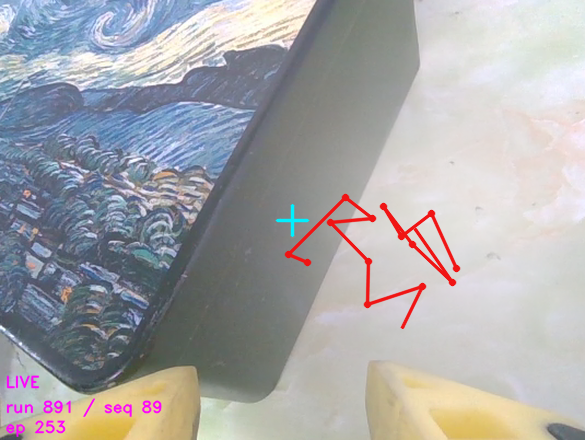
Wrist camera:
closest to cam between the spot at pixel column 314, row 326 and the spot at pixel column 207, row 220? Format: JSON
{"answer": "spot at pixel column 207, row 220"}

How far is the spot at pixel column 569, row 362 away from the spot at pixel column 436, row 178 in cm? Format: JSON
{"answer_cm": 7.7}

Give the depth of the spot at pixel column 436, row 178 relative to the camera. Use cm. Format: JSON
{"answer_cm": 17.4}

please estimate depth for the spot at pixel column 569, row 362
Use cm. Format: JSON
{"answer_cm": 13.4}

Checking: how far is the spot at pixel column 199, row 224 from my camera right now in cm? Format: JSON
{"answer_cm": 9.6}

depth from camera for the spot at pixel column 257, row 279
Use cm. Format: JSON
{"answer_cm": 12.2}

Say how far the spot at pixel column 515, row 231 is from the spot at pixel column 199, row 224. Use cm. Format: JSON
{"answer_cm": 11.7}

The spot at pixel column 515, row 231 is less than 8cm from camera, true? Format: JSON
{"answer": false}

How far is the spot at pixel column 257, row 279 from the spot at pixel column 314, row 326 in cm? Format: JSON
{"answer_cm": 5.3}

